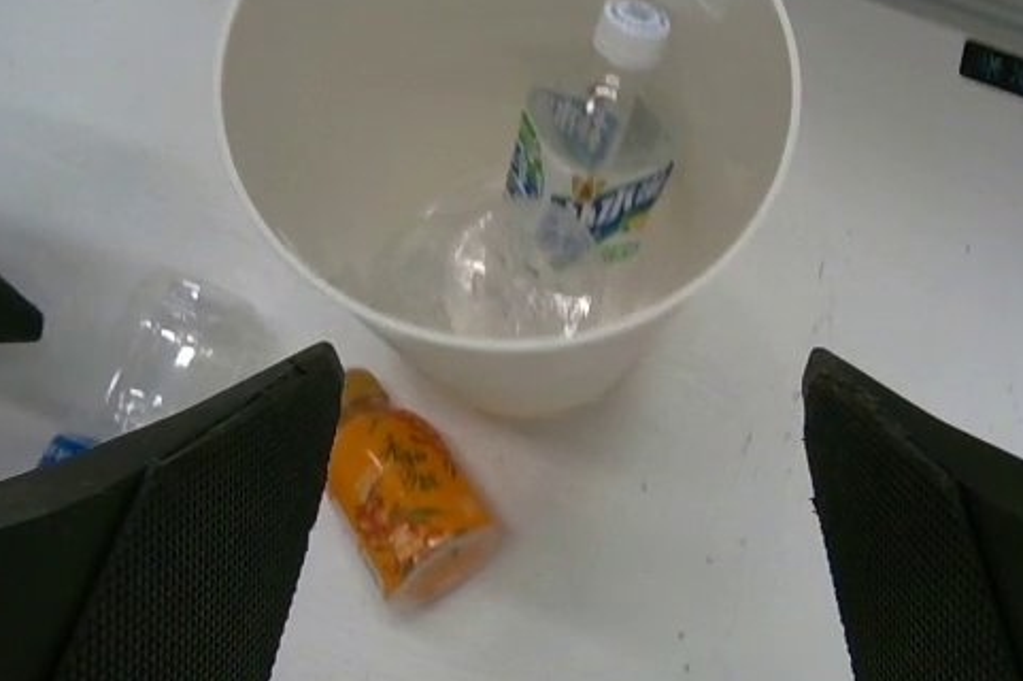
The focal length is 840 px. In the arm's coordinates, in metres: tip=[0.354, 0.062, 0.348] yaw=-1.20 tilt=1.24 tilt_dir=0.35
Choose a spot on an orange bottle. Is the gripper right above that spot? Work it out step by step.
Orange bottle: at (426, 528)
Going straight down, the gripper lands at: (550, 513)
Gap right in the picture ≈ -0.058 m
Gap up in the picture ≈ -0.014 m
Picture right, in the arm's axes = (cos(yaw), sin(yaw)) = (cos(-1.20), sin(-1.20)) = (0.362, -0.932)
Picture up, in the arm's axes = (-sin(yaw), cos(yaw)) = (0.932, 0.362)
Move = gap right × picture right + gap up × picture up = -0.058 × (0.362, -0.932) + (-0.014) × (0.932, 0.362) = (-0.034, 0.049) m
Target = tip + move = (0.354, 0.062) + (-0.034, 0.049) = (0.320, 0.111) m
Distance to move = √((-0.034)² + 0.049²) = 0.060 m
Lined up (within 0.02 m)? 0.060 ≥ 0.02, so no
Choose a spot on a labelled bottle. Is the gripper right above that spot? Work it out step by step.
Labelled bottle: at (592, 145)
Going straight down, the gripper lands at: (550, 513)
Gap right in the picture ≈ 0.012 m
Gap up in the picture ≈ 0.142 m
Picture right, in the arm's axes = (cos(yaw), sin(yaw)) = (cos(-1.20), sin(-1.20)) = (0.362, -0.932)
Picture up, in the arm's axes = (-sin(yaw), cos(yaw)) = (0.932, 0.362)
Move = gap right × picture right + gap up × picture up = 0.012 × (0.362, -0.932) + 0.142 × (0.932, 0.362) = (0.137, 0.040) m
Target = tip + move = (0.354, 0.062) + (0.137, 0.040) = (0.491, 0.102) m
Distance to move = √(0.137² + 0.040²) = 0.143 m
Lined up (within 0.02 m)? 0.143 ≥ 0.02, so no
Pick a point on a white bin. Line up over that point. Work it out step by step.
White bin: at (403, 11)
Going straight down, the gripper lands at: (550, 513)
Gap right in the picture ≈ -0.069 m
Gap up in the picture ≈ 0.184 m
Picture right, in the arm's axes = (cos(yaw), sin(yaw)) = (cos(-1.20), sin(-1.20)) = (0.362, -0.932)
Picture up, in the arm's axes = (-sin(yaw), cos(yaw)) = (0.932, 0.362)
Move = gap right × picture right + gap up × picture up = -0.069 × (0.362, -0.932) + 0.184 × (0.932, 0.362) = (0.147, 0.131) m
Target = tip + move = (0.354, 0.062) + (0.147, 0.131) = (0.501, 0.193) m
Distance to move = √(0.147² + 0.131²) = 0.197 m
Lined up before moving (within 0.02 m)? 0.197 ≥ 0.02, so no
